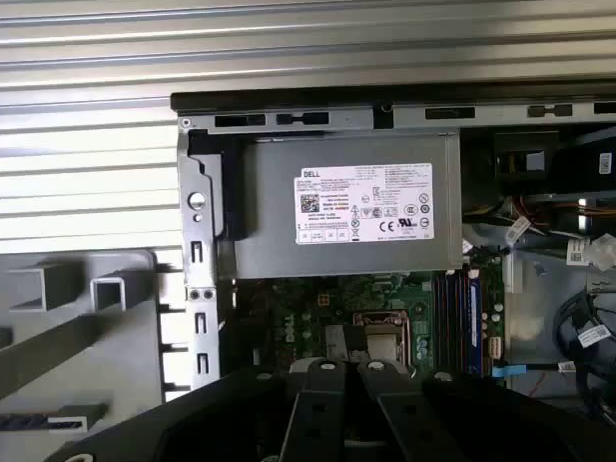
The distance between the lens and the spot at (18, 36) is 37.0 centimetres.
From the lens, the spot at (607, 452) is about 7.6 centimetres away.
From where the picture was taken, the green board seen at (312, 313) is about 37.1 centimetres away.
Weighing the spot at (580, 72) against the spot at (245, 175) for camera distance, the nearer is the spot at (245, 175).
The depth of the spot at (583, 393) is 34.3 centimetres.
